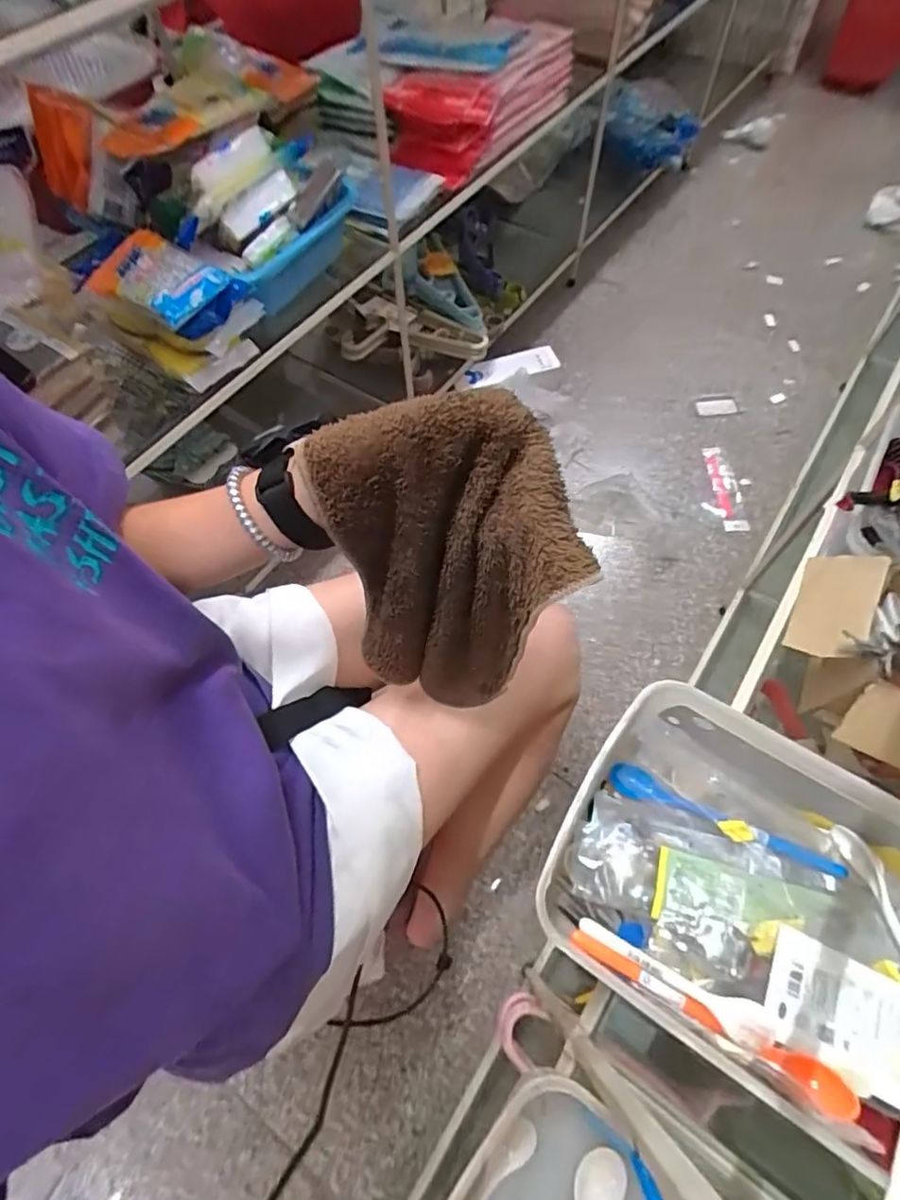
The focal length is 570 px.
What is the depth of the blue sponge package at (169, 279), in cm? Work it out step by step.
Endpoints: (109, 256), (230, 316)
Actual size ≈ 16.9 cm
Size in pixels = √((230 − 109)² + (316 − 256)²) = 135 px
Distance from the camera = focal length × actual size ÷ size in pixels = 570 × 16.9 ÷ 135 = 71.4 cm
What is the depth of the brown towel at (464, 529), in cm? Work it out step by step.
Endpoints: (382, 406), (490, 701)
Actual size ≈ 21.6 cm
Size in pixels = √((490 − 382)² + (701 − 406)²) = 314 px
Distance from the camera = focal length × actual size ÷ size in pixels = 570 × 21.6 ÷ 314 = 39.2 cm
